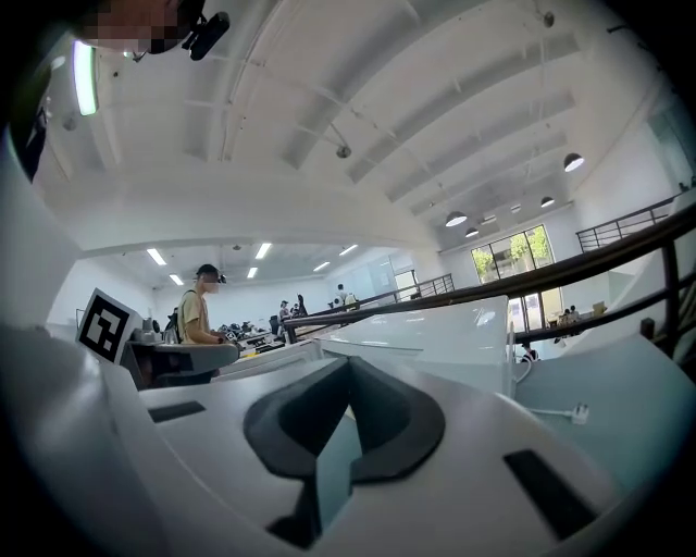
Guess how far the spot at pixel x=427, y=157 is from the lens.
roughly 3.09 m
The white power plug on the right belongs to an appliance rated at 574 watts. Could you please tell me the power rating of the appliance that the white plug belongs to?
574 watts
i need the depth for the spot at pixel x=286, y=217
roughly 2.39 m
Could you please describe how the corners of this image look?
The corners are dark, with a black rounded border from the wide fisheye view.
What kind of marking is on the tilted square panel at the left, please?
A black and white square marker pattern
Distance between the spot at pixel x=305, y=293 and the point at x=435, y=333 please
roughly 5.39 m
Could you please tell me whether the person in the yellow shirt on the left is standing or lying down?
Standing
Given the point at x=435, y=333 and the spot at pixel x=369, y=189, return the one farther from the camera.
the spot at pixel x=369, y=189
